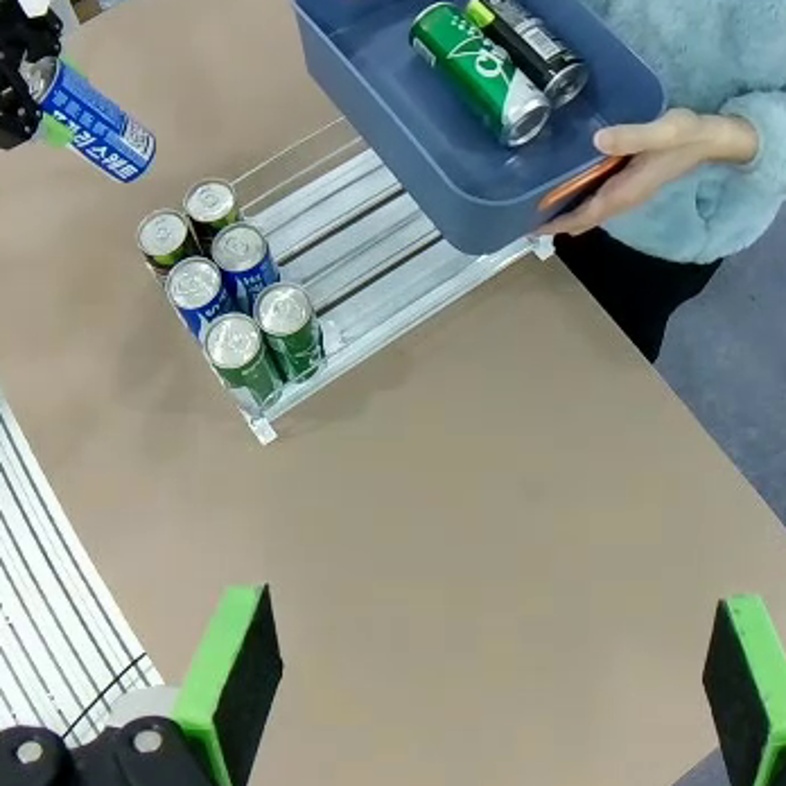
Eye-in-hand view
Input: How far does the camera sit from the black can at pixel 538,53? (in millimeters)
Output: Its depth is about 628 millimeters.
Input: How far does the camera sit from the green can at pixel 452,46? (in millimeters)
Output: Its depth is about 634 millimeters.
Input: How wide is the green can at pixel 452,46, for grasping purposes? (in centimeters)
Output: I'd estimate 5.1 centimeters.
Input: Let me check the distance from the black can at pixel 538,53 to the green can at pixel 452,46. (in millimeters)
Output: Around 71 millimeters.
